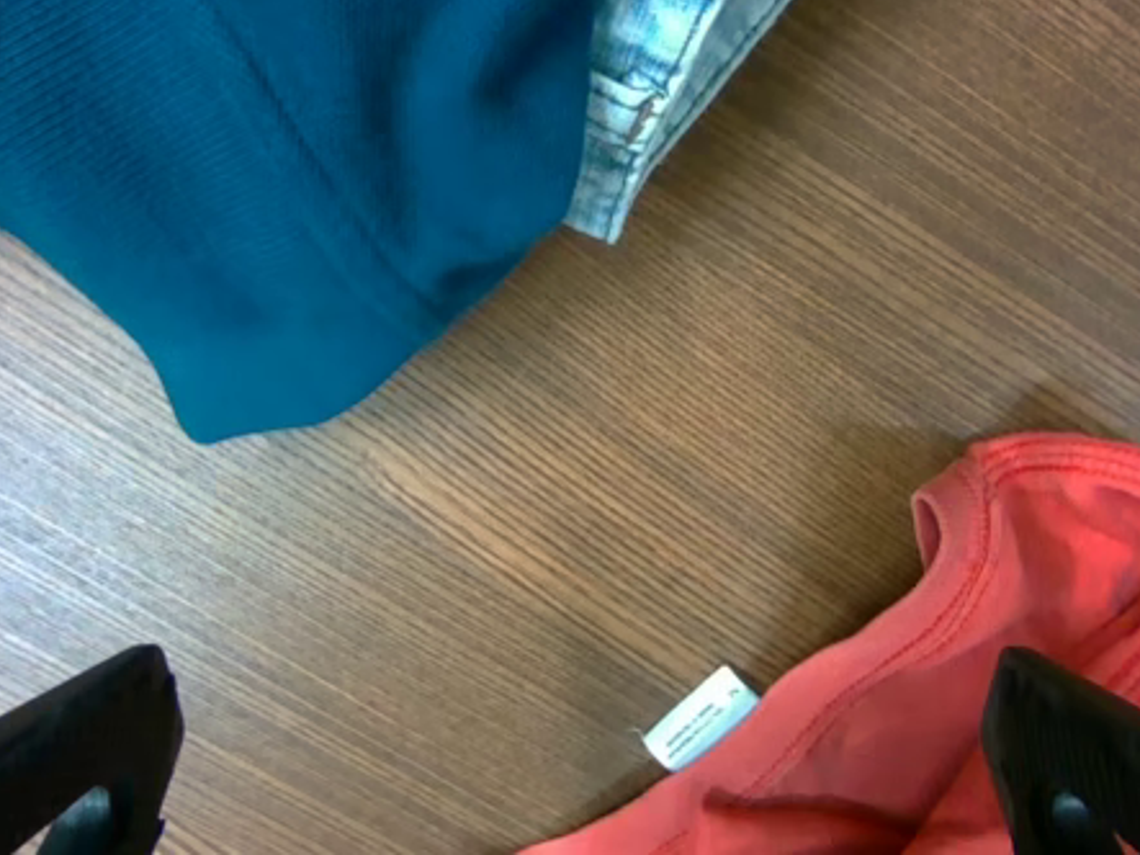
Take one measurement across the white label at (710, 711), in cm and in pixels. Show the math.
True span ≈ 3.4 cm
Opposite edges: (656, 760), (743, 683)
Apparent span = √((743 - 656)² + (760 - 683)²) = 116 px
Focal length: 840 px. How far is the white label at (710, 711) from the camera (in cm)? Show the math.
Depth = focal length · true span / apparent span = 840 · 3.4 / 116 = 24.6 cm
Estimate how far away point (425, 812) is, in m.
0.244
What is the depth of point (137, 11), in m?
0.121
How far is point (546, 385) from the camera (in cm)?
22.1
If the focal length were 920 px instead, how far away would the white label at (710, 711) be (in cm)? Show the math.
Depth = focal length · true span / apparent span = 920 · 3.4 / 116 = 27.0 cm
